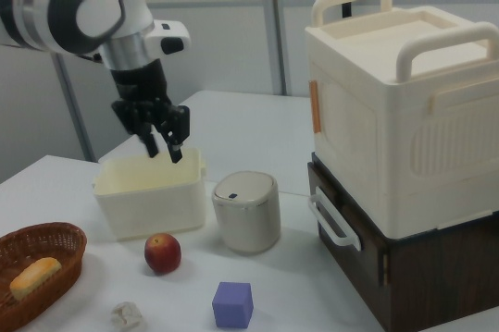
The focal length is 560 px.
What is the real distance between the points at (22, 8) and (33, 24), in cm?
2.4
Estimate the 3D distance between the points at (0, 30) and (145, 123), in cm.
24.9
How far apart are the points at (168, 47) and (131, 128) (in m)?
0.174
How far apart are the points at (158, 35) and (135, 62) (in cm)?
4.9
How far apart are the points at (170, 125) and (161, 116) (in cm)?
2.9
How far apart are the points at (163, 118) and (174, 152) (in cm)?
6.4
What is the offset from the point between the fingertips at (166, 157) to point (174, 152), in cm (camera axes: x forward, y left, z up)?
-3.1, -1.9, 0.5
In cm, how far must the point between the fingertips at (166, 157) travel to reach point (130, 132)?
7.0
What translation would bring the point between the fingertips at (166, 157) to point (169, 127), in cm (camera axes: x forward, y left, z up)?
-5.6, -1.5, 4.2
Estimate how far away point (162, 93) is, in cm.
84.4
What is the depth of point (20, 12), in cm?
68.0
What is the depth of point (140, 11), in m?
0.763
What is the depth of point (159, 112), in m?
0.860
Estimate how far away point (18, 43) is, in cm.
73.0
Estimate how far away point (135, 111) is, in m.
0.873
